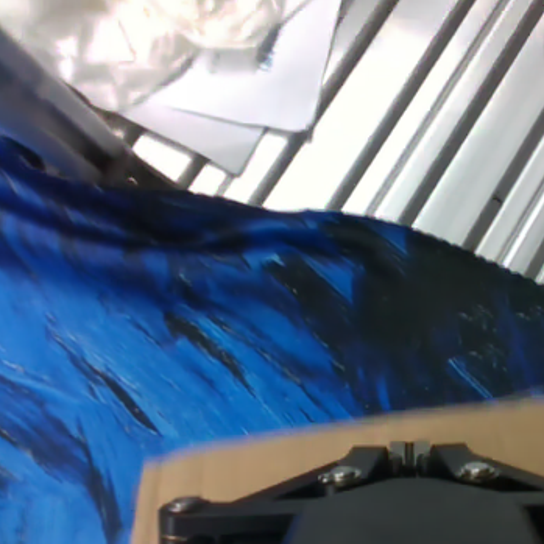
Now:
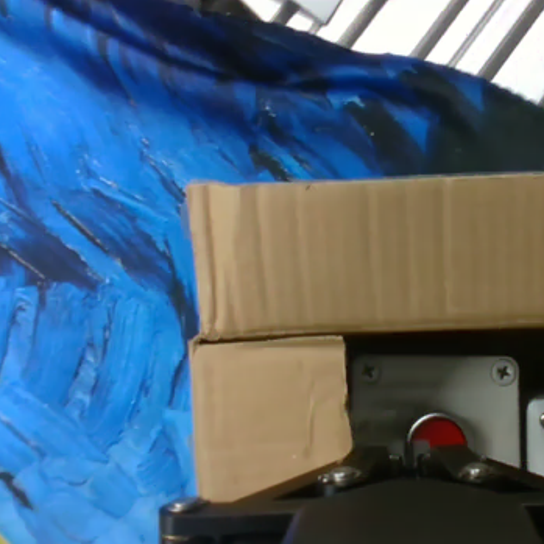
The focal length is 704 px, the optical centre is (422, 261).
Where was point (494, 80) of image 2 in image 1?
[417, 223]
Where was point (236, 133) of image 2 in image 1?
[148, 301]
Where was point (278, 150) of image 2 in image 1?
[195, 315]
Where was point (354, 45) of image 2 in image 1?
[269, 199]
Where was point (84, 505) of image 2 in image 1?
out of view
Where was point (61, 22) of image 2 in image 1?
out of view
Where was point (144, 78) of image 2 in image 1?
[44, 254]
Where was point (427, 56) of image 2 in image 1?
[347, 203]
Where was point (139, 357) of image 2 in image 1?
out of view
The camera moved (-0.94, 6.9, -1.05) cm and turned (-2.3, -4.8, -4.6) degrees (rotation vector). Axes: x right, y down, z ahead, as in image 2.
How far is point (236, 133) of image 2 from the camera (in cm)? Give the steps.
Match in image 1: (148, 301)
Lens distortion: small
Without the rotation = (148, 301) rotated by (2.3, 4.8, 4.6) degrees = (213, 253)
Shift in y = 253 - 133 = 120 px
Pixels from centre = 253 - 261 = -8 px
Depth = (focal length × move down - pixels from centre × move ahead) / shift = (704 × 6.9 - (-8) × (-1.05)) / 120 = (4857.6 - 8.4) / 120 = 4849.2 / 120 = 40.4 cm
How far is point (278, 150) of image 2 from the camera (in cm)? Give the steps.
Match in image 1: (195, 315)
Lens distortion: small
Without the rotation = (195, 315) rotated by (2.3, 4.8, 4.6) degrees = (256, 270)
Shift in y = 270 - 150 = 120 px
Pixels from centre = 270 - 261 = 9 px
Depth = (focal length × move down - pixels from centre × move ahead) / shift = (704 × 6.9 - 9 × (-1.05)) / 120 = (4857.6 - (-9.45)) / 120 = 4867.05 / 120 = 40.6 cm
